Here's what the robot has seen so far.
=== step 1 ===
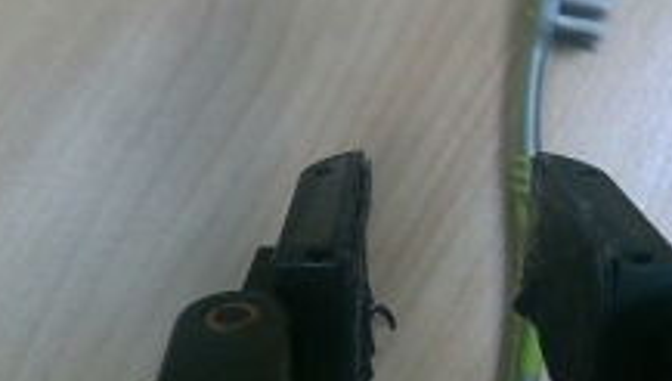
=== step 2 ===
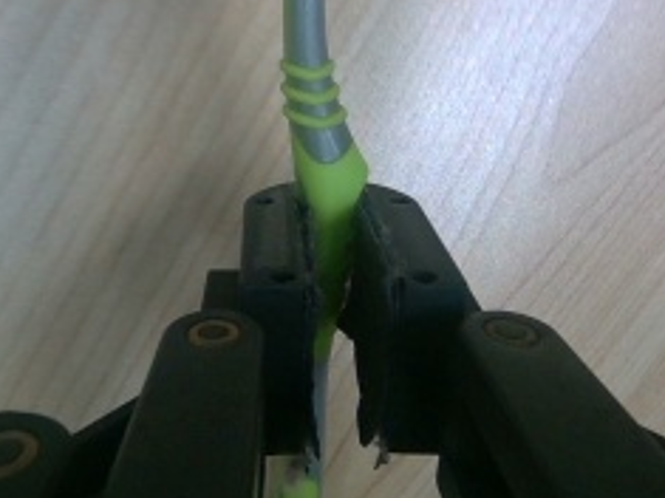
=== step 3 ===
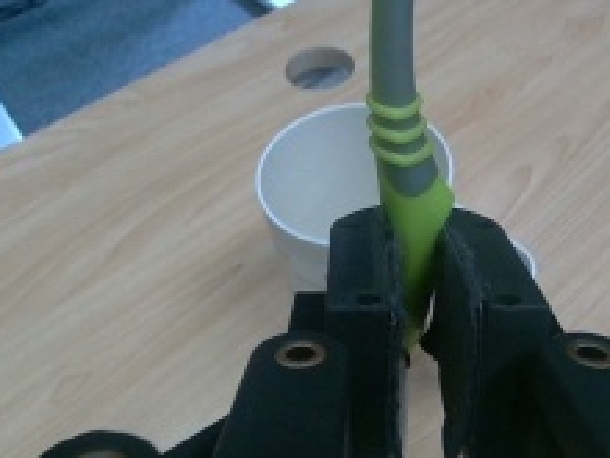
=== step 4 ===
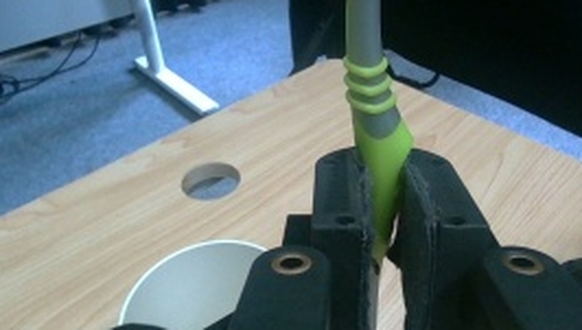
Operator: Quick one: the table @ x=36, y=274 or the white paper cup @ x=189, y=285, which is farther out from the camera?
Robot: table
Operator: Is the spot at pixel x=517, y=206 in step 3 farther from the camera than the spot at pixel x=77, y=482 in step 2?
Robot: yes
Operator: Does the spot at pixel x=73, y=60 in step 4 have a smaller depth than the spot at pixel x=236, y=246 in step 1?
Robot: no
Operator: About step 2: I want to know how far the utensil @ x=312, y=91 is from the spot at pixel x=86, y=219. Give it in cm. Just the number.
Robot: 6.5
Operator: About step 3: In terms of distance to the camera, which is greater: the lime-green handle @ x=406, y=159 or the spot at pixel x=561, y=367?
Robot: lime-green handle @ x=406, y=159
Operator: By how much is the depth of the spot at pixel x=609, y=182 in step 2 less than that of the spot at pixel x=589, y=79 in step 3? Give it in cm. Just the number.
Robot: 24.7
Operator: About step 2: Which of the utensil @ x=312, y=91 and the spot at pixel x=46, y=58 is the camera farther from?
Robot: spot at pixel x=46, y=58
